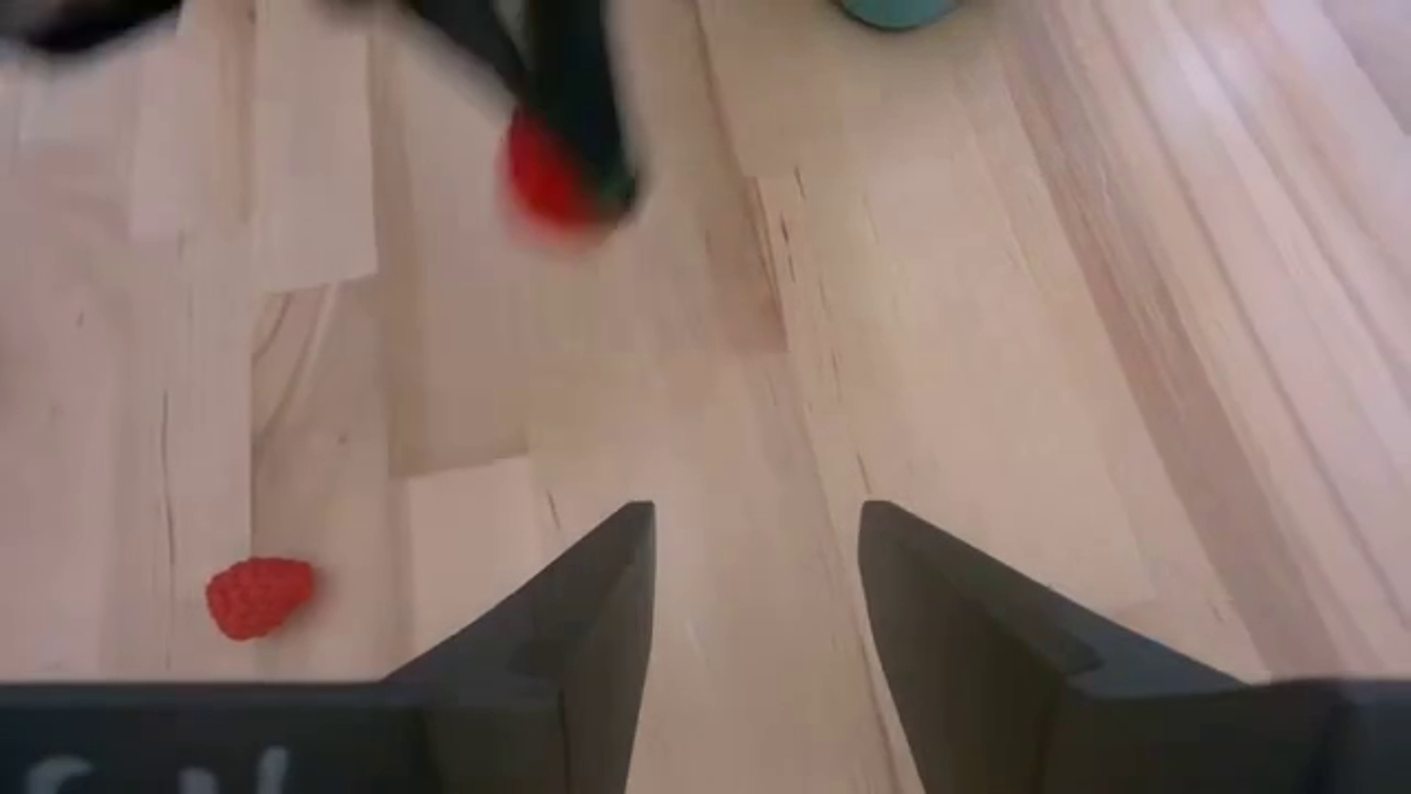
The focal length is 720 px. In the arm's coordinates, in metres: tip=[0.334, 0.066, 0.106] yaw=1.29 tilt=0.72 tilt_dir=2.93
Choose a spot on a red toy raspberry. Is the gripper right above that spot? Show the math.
Red toy raspberry: at (261, 587)
Going straight down, the gripper lands at: (758, 597)
Error right in the image ≈ -0.145 m
Error up in the image ≈ 0.000 m
Image right, in the arm's axes = (cos(yaw), sin(yaw)) = (cos(1.29), sin(1.29)) = (0.277, 0.961)
Image up, in the arm's axes = (-sin(yaw), cos(yaw)) = (-0.961, 0.277)
Move = error right × image right + error up × image up = -0.145 × (0.277, 0.961) + 0.000 × (-0.961, 0.277) = (-0.040, -0.139) m
Target = tip + move = (0.334, 0.066) + (-0.040, -0.139) = (0.294, -0.073) m
Distance to move = √((-0.040)² + (-0.139)²) = 0.145 m
Lined up (within 0.02 m)? 0.145 ≥ 0.02, so no
